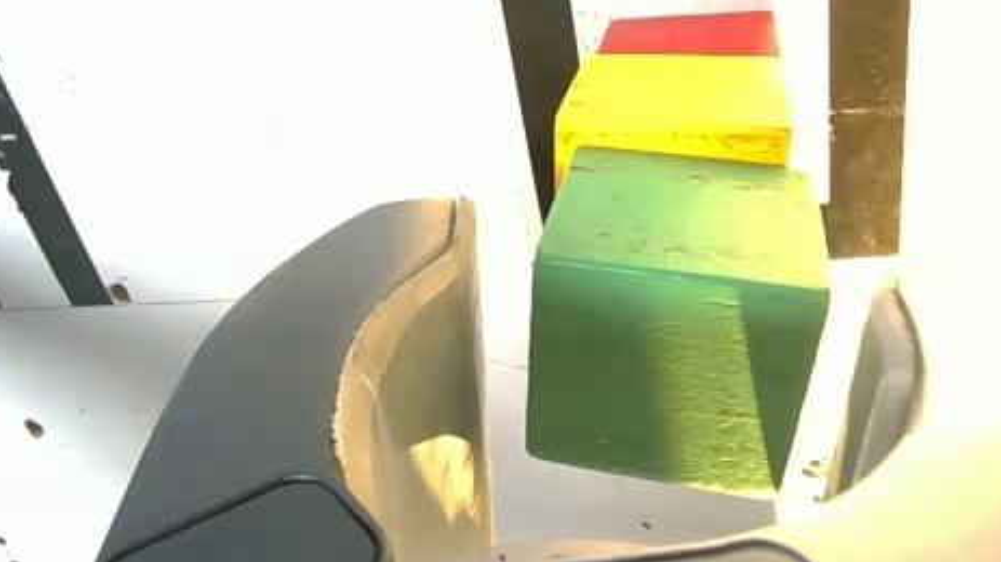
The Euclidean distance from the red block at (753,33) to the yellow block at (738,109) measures five centimetres.
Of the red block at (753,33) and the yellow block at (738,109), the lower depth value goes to the yellow block.
